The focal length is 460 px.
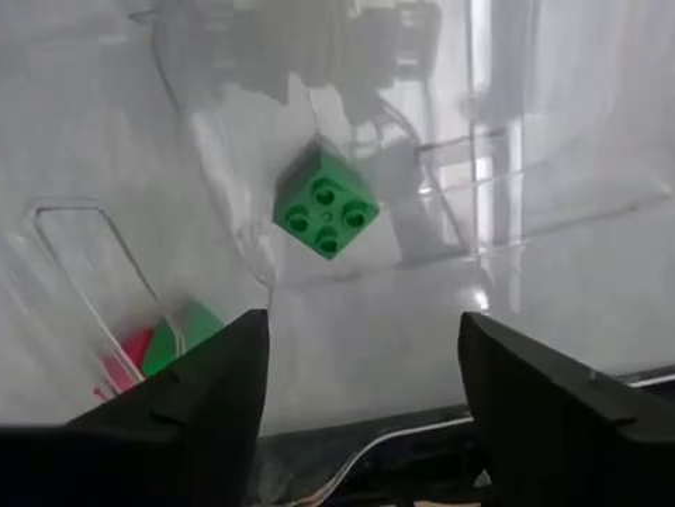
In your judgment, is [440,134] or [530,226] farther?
[530,226]

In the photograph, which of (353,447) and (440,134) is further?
(353,447)

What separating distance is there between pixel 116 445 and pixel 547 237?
0.760ft

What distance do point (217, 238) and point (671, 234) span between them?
0.758 ft

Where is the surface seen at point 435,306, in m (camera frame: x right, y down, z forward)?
(0.054, 0.029, 0.254)

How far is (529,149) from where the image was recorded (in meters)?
0.206

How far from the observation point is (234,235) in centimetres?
22.0

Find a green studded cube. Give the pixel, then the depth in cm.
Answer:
(326, 211), 19.2 cm

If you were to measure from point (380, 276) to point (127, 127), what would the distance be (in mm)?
138

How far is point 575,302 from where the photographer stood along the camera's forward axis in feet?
0.854

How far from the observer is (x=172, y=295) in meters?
0.237

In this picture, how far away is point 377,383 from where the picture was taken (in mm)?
287

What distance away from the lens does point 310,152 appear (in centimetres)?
19.9

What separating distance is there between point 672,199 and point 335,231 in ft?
0.552

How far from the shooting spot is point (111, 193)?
0.203 meters

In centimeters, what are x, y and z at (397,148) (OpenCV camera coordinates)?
(2.6, -4.6, 20.1)

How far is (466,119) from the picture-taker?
0.196 m

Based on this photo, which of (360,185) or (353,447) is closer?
(360,185)
